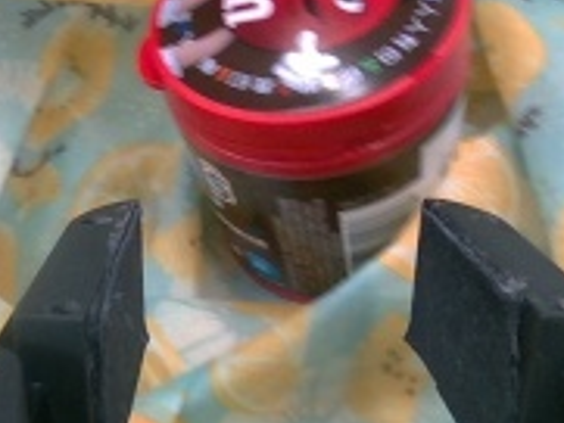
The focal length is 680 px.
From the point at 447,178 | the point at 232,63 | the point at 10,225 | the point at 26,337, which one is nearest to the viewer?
the point at 26,337

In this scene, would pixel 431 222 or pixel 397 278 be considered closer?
pixel 431 222

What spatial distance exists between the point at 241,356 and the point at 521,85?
9.1cm

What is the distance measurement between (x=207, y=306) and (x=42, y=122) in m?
0.083

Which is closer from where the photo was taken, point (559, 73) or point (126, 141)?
point (559, 73)

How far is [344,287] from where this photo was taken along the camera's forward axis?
0.433ft

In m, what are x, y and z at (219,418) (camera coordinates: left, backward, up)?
(0.013, -0.136, -0.042)

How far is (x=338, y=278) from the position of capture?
0.539 feet

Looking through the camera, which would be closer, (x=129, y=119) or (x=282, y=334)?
(x=282, y=334)

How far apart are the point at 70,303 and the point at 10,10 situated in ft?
0.502

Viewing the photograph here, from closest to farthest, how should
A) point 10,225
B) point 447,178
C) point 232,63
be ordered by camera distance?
point 232,63 < point 447,178 < point 10,225

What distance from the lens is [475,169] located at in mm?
151

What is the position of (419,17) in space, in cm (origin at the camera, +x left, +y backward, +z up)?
(-2.5, -12.7, 3.6)

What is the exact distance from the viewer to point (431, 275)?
98mm

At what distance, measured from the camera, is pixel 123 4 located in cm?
21.3

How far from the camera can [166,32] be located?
13.7cm

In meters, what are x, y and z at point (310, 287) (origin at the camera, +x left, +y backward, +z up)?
(-0.007, -0.169, -0.019)

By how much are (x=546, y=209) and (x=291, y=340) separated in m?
0.059

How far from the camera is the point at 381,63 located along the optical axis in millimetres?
122

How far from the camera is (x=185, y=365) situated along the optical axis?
16.5 cm

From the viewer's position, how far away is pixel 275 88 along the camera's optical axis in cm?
12.3

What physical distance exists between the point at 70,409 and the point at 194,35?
0.085 m

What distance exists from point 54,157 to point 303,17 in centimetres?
11.1
